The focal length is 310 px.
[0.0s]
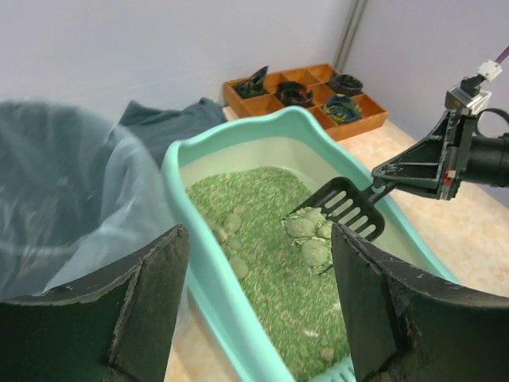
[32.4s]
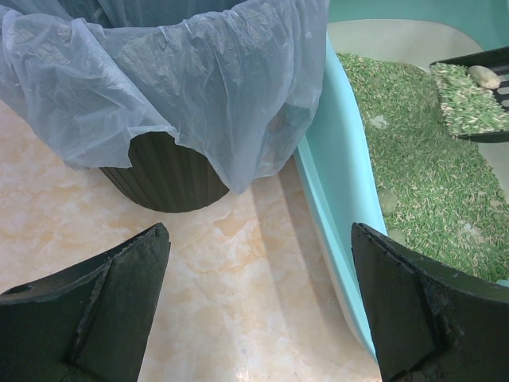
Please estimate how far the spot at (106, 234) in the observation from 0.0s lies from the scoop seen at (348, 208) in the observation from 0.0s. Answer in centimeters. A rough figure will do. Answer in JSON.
{"estimate_cm": 31}
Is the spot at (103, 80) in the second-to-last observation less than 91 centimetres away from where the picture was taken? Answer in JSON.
{"estimate": true}
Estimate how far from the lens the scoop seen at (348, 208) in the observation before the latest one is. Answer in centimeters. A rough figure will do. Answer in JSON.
{"estimate_cm": 42}
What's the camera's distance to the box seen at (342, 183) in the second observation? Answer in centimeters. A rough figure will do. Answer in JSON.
{"estimate_cm": 29}
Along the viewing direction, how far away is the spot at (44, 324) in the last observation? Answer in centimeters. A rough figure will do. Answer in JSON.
{"estimate_cm": 7}
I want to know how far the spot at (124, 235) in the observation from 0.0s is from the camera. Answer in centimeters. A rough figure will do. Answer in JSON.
{"estimate_cm": 22}
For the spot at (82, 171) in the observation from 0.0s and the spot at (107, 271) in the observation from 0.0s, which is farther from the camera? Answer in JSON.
{"estimate": "spot at (82, 171) in the observation from 0.0s"}
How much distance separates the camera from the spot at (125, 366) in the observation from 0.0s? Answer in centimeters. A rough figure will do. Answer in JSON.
{"estimate_cm": 8}
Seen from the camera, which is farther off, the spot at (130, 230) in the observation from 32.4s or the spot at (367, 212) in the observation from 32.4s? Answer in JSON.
{"estimate": "spot at (130, 230) in the observation from 32.4s"}
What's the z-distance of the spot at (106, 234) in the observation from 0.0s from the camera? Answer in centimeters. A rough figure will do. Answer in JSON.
{"estimate_cm": 22}
